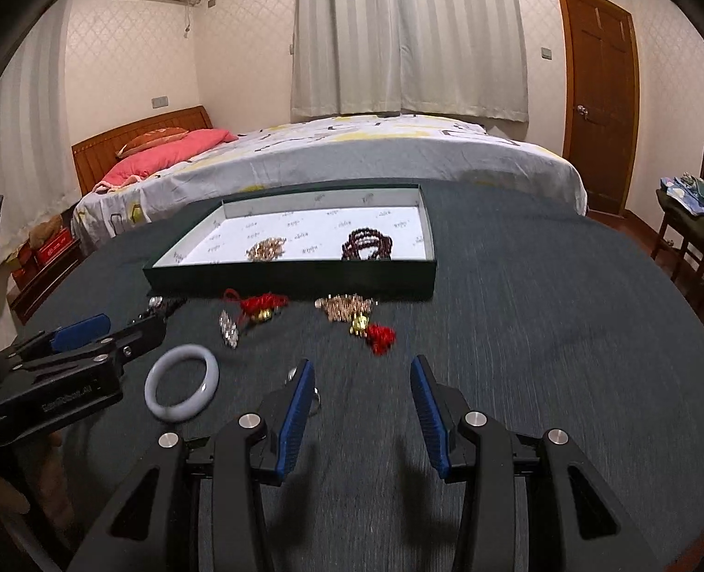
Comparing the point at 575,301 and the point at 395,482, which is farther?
the point at 575,301

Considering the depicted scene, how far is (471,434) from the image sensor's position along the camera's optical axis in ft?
0.22

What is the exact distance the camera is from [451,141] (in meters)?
0.55

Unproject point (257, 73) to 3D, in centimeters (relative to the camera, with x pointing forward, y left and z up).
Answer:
(167.4, 75.2, 166.1)

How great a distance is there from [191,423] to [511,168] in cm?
70.8

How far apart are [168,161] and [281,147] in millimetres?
901

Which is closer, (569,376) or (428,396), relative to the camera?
(428,396)

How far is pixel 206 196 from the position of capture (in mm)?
727

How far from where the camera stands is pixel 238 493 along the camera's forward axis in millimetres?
48

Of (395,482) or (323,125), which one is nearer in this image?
(395,482)

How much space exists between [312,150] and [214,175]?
0.31 meters

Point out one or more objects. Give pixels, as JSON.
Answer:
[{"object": "bangle", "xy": [183, 390]}]

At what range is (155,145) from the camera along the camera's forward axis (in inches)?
44.98

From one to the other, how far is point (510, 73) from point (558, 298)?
2.01 metres

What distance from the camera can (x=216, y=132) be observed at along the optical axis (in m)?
1.46

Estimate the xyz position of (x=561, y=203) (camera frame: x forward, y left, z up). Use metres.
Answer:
(0.449, -0.427, 0.176)

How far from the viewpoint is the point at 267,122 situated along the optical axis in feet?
6.27

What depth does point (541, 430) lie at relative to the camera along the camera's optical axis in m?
0.13
